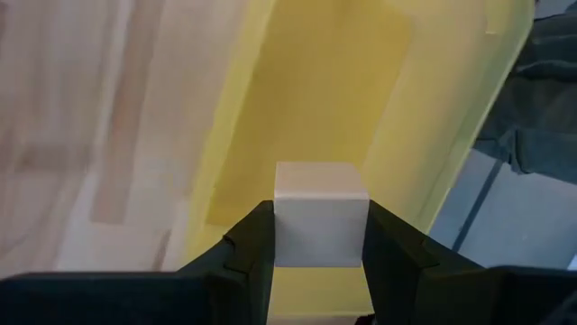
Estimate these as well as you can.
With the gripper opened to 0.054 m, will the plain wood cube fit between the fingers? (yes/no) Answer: yes
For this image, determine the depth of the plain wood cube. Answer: I'd estimate 0.094 m.
